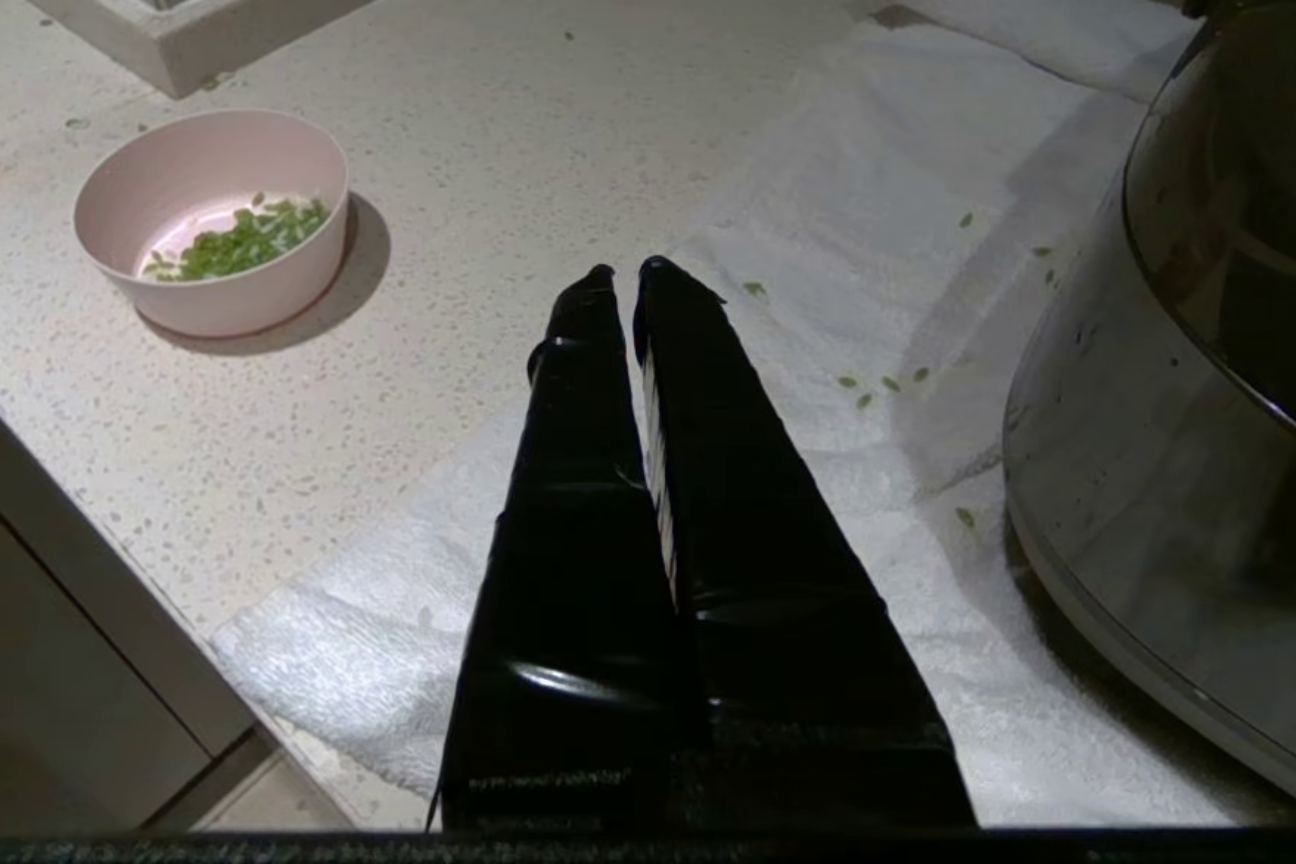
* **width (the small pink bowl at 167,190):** 12.0 cm
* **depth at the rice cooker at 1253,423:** 19.3 cm
